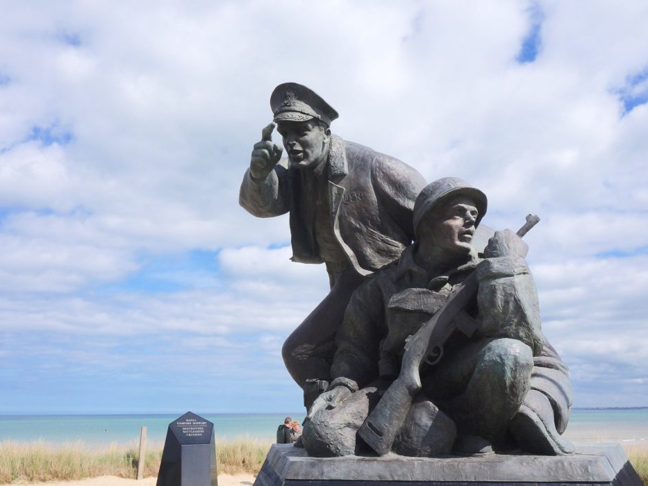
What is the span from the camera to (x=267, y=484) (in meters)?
3.02

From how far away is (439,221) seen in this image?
10.4ft

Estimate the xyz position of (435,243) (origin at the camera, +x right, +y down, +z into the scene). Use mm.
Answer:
(537, 1, 3177)

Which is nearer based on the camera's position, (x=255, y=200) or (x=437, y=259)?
(x=437, y=259)

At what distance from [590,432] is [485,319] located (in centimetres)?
1866

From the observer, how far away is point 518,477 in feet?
7.98

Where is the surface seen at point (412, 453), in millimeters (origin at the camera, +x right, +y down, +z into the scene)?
(355, 847, 2661)

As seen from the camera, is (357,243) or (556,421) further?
(357,243)

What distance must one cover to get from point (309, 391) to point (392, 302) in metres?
0.64

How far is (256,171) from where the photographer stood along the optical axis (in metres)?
3.72

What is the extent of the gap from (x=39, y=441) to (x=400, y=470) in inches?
486

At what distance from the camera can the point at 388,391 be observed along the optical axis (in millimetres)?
2790

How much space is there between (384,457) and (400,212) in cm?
158

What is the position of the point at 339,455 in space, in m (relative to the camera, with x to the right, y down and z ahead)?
(0.06, 0.86, 2.68)

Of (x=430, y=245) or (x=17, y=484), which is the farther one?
(x=17, y=484)

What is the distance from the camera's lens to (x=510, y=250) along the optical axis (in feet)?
9.67

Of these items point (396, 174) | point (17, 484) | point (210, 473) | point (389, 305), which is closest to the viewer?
point (389, 305)

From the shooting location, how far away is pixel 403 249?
3829mm

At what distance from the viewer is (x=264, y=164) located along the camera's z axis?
3671 mm

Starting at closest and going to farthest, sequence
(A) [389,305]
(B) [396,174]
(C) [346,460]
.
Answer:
(C) [346,460], (A) [389,305], (B) [396,174]

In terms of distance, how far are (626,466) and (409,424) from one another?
115 cm

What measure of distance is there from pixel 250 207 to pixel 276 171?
0.28m

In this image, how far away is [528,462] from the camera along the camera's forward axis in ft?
8.08
